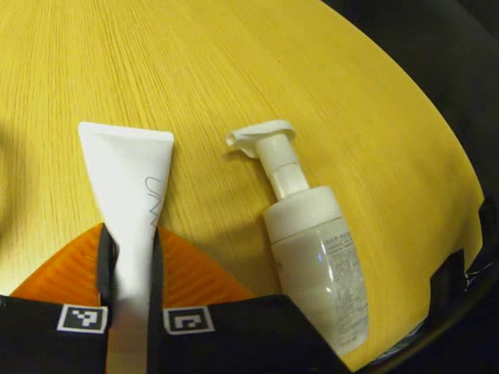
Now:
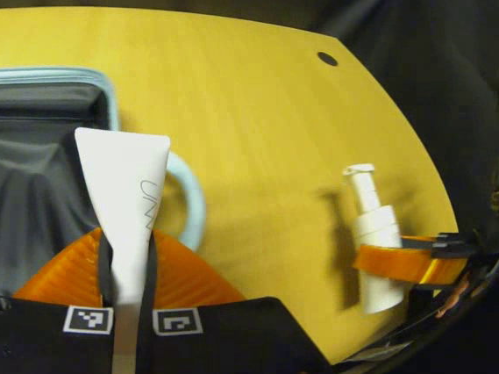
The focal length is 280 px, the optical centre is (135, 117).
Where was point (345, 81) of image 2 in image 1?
[285, 5]
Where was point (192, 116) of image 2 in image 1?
[43, 62]
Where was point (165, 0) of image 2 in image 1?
out of view
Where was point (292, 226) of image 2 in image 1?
[186, 208]
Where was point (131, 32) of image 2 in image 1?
out of view
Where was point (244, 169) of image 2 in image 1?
[102, 120]
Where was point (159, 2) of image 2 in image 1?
out of view
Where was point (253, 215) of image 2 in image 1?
hidden
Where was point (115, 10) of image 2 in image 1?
out of view
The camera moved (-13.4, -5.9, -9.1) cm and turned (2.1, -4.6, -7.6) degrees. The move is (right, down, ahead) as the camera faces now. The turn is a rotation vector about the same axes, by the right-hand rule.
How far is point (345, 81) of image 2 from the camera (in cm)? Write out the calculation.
Same point in image 1: (285, 5)
Lens distortion: too large to triangulate
Depth by eye ~ 44.9 cm
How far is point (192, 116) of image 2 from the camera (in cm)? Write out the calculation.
Same point in image 1: (43, 62)
Lens distortion: too large to triangulate
Depth by eye ~ 35.7 cm
